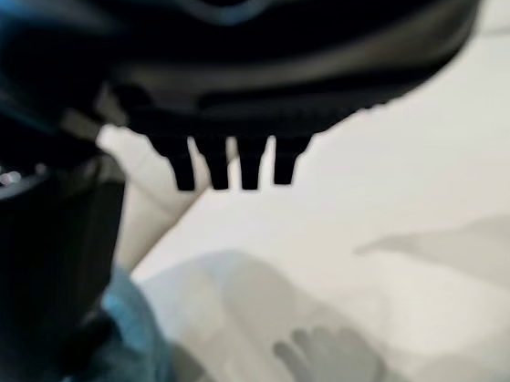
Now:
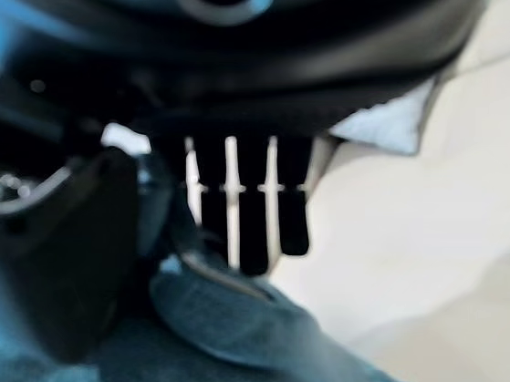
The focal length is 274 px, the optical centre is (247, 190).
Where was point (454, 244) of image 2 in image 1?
[319, 200]
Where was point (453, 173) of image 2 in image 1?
[350, 140]
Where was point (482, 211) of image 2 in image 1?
[348, 178]
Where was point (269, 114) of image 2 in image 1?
on the gripper
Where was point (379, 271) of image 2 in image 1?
[267, 207]
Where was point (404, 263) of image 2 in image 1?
[284, 206]
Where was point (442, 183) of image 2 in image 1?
[339, 147]
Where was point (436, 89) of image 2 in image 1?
hidden
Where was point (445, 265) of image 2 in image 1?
[306, 214]
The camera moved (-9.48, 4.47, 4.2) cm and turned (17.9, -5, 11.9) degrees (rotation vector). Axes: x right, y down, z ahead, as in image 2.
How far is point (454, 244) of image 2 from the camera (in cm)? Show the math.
Same point in image 1: (319, 200)
Lens distortion: small
With the camera's turn undone = (319, 200) rotated by (-17.9, 5, -11.9) degrees = (360, 271)
Disparity in x = 360 − 454 = -94 px
Pixels from centre = 360 − 247 = 113 px
Depth = (focal length × move right − pixels from centre × move ahead) / disparity = (274 × (-9.48) − 113 × 4.2) / (-94) = (-2597.52 − 474.6) / (-94) = -3072.12 / (-94) = 32.7 cm
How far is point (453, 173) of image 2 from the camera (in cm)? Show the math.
Same point in image 1: (350, 140)
Lens distortion: small
With the camera's turn undone = (350, 140) rotated by (-17.9, 5, -11.9) degrees = (372, 202)
Disparity in x = 372 − 453 = -81 px
Pixels from centre = 372 − 247 = 125 px
Depth = (focal length × move right − pixels from centre × move ahead) / disparity = (274 × (-9.48) − 125 × 4.2) / (-81) = (-2597.52 − 525) / (-81) = -3122.52 / (-81) = 38.5 cm
